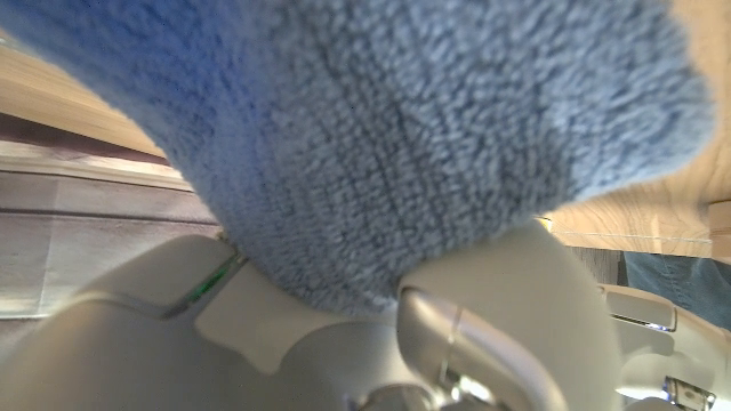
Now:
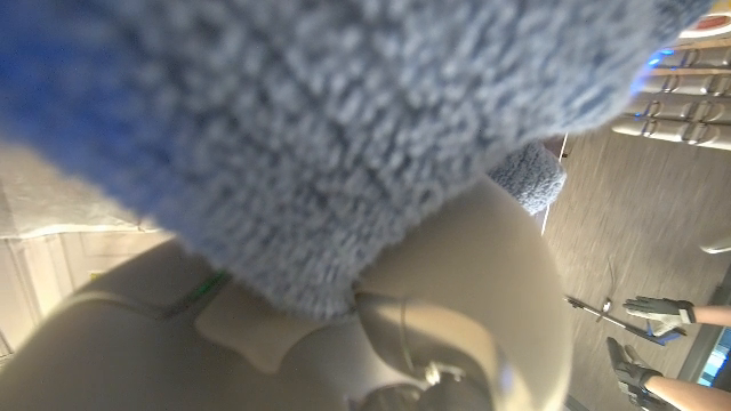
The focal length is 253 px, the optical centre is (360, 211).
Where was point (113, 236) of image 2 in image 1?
out of view
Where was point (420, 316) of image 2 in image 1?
moved
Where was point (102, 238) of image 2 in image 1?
out of view
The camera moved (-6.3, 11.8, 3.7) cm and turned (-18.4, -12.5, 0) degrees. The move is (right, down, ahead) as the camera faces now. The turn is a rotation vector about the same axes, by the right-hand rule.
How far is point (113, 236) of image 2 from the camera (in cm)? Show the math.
Match in image 1: out of view, so can't triangulate
Depth by eye ≈ 39.0 cm
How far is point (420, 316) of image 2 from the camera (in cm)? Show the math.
Match in image 1: it moved, so can't triangulate
Depth by eye ≈ 5.1 cm
